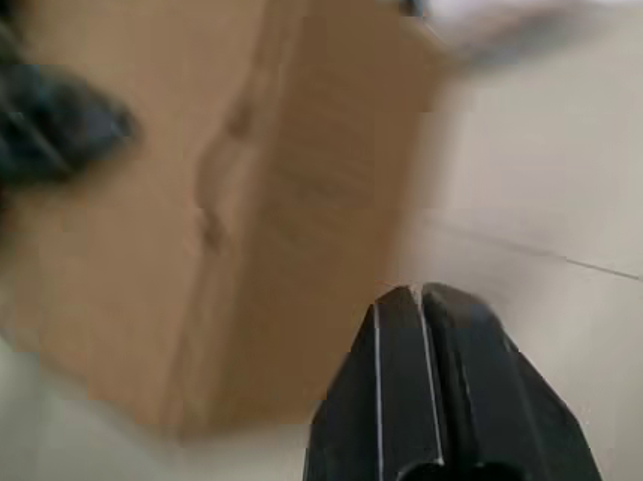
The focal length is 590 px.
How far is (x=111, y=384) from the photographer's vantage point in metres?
0.120

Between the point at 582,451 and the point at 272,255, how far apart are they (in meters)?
0.068

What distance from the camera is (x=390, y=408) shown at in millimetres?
64

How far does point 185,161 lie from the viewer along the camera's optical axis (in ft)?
0.381

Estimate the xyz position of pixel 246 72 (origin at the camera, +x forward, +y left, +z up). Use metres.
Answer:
(0.108, 0.013, 0.030)

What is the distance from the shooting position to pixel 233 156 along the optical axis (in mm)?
108

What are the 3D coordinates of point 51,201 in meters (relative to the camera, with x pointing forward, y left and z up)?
(0.150, 0.066, 0.009)

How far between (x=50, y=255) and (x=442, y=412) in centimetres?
11.6

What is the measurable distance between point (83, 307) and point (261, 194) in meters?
0.054

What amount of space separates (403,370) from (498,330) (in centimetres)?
1.5

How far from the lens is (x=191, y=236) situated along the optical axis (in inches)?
4.35

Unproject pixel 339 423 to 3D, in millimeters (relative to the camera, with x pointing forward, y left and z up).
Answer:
(64, -2, -20)

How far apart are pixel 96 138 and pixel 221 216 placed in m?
0.043

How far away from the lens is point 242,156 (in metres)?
0.107

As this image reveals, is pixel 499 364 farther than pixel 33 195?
No

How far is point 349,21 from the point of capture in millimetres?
117

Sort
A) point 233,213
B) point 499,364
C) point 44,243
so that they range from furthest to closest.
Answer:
point 44,243 > point 233,213 > point 499,364

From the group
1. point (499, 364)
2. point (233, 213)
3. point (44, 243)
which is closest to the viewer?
point (499, 364)

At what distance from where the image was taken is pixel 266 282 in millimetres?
113

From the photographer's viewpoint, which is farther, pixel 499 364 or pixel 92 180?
pixel 92 180

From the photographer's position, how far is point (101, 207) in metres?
0.134
